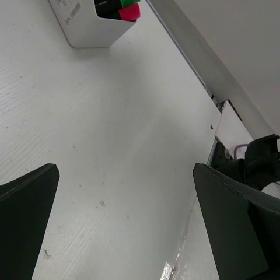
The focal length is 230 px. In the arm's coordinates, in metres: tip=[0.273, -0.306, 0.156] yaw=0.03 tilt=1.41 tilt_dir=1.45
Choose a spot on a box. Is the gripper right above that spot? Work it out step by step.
Box: at (89, 32)
Spot straight below the gripper: (42, 204)
Offset right in the picture ≈ 0.009 m
Offset up in the picture ≈ 0.238 m
Picture right, in the arm's axes = (cos(yaw), sin(yaw)) = (cos(0.03), sin(0.03)) = (1.000, 0.030)
Picture up, in the arm's axes = (-sin(yaw), cos(yaw)) = (-0.030, 1.000)
Move = offset right × picture right + offset up × picture up = 0.009 × (1.000, 0.030) + 0.238 × (-0.030, 1.000) = (0.002, 0.238) m
Goal = tip + move = (0.273, -0.306) + (0.002, 0.238) = (0.275, -0.068) m
Distance to move = √(0.002² + 0.238²) = 0.238 m
Lined up (within 0.02 m)? 0.238 ≥ 0.02, so no
